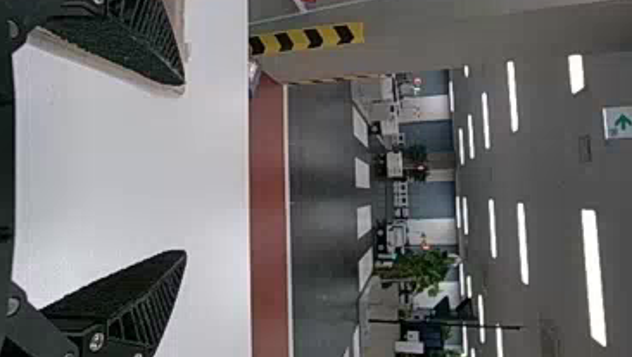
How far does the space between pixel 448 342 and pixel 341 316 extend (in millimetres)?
8428

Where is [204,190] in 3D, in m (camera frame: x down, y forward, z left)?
(0.015, 0.479, 0.140)

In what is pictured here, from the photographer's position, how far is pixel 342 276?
208.87 inches

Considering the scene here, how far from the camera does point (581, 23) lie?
203.6 centimetres

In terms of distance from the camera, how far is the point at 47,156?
0.927 ft

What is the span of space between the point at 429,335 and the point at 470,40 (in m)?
11.605

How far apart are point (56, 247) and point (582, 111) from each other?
4.358 m

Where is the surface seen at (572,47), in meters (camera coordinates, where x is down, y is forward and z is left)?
(-0.870, 2.379, -1.701)

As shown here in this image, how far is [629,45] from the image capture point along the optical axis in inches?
91.68

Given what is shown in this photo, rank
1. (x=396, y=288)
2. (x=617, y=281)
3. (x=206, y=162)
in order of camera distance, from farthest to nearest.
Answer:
(x=396, y=288) > (x=617, y=281) > (x=206, y=162)

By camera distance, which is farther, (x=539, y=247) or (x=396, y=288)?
(x=396, y=288)

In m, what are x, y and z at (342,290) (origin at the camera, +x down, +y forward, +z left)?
(1.558, 5.258, -0.378)

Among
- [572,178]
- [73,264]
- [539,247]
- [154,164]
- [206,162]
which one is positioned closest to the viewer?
[73,264]

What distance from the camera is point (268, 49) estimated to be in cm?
235.5

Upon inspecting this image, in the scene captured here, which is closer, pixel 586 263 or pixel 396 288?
pixel 586 263

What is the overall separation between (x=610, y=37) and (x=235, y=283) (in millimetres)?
2762

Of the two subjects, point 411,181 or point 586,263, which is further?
point 411,181

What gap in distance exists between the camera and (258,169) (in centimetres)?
276.9

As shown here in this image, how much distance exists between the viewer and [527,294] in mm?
5797

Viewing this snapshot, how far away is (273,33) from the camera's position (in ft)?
7.521

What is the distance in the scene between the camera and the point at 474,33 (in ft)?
7.114

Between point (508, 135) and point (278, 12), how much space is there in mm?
5581
